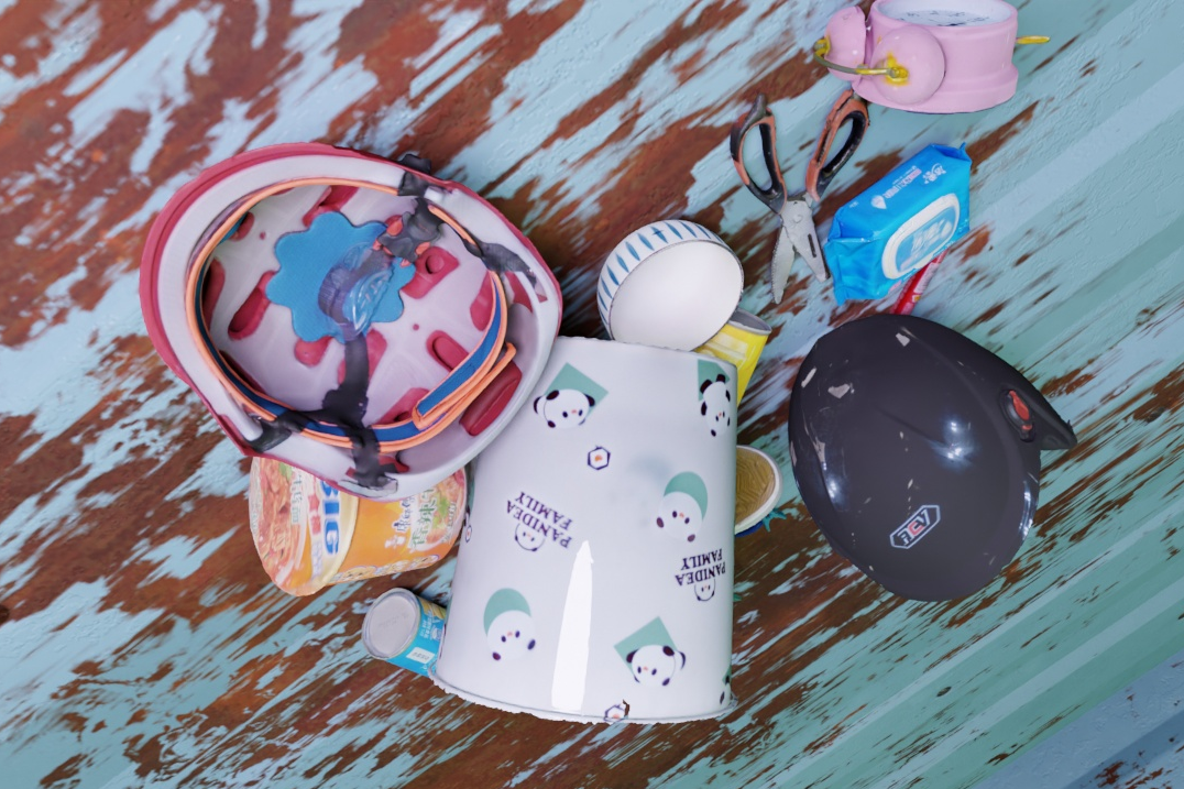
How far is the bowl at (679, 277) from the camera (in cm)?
80.1
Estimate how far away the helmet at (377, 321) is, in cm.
64.6
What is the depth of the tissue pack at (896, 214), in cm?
87.8
